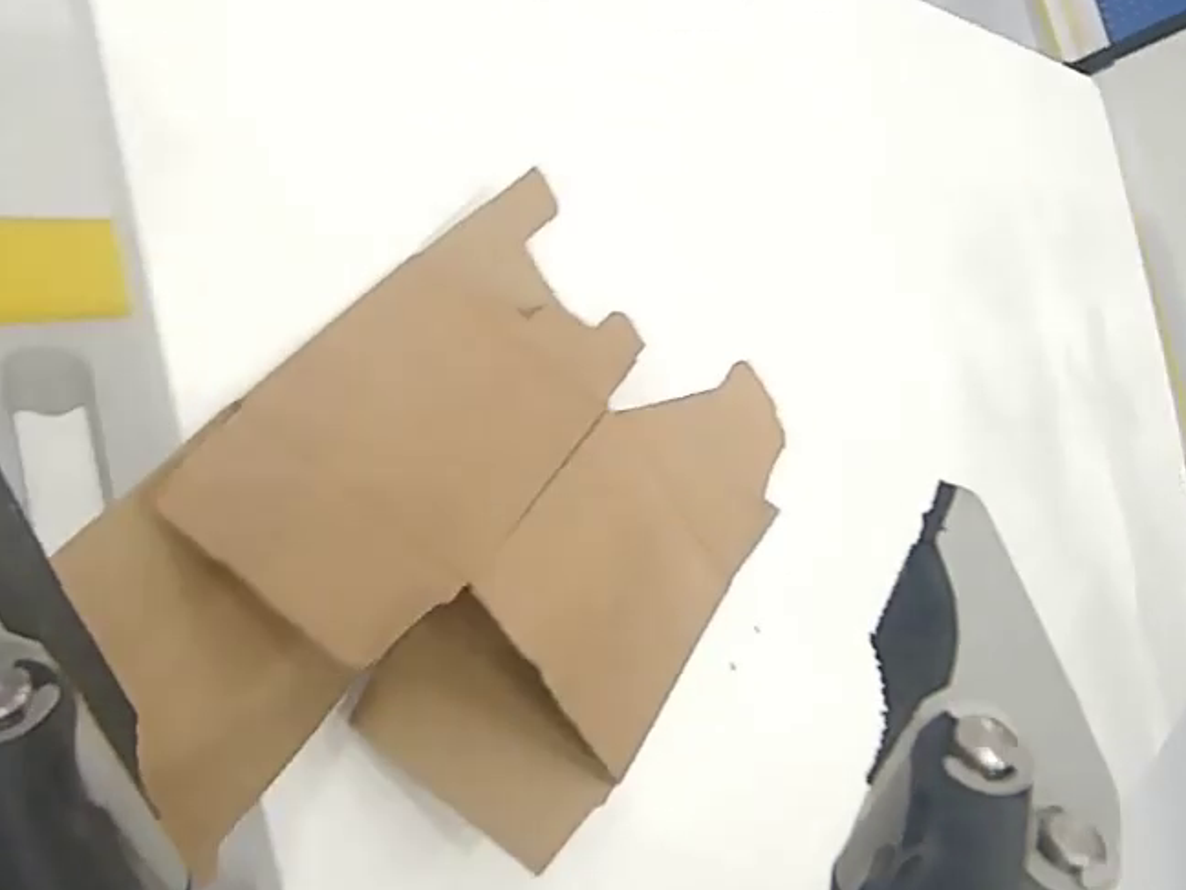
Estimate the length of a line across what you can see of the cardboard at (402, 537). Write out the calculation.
Actual span: about 15.2 cm
Endpoints: (269, 376), (610, 788)
Span in the image = sqrt((610 - 269)^2 + (788 - 376)^2) = 535 px
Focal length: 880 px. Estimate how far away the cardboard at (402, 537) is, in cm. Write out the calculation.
Depth = focal length * actual span / span in the image = 880 * 15.2 / 535 = 25.0 cm
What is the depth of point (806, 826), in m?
0.357
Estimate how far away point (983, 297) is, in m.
0.583
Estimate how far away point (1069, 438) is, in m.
0.649
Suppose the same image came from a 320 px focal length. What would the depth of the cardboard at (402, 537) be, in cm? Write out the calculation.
Depth = focal length * actual span / span in the image = 320 * 15.2 / 535 = 9.1 cm
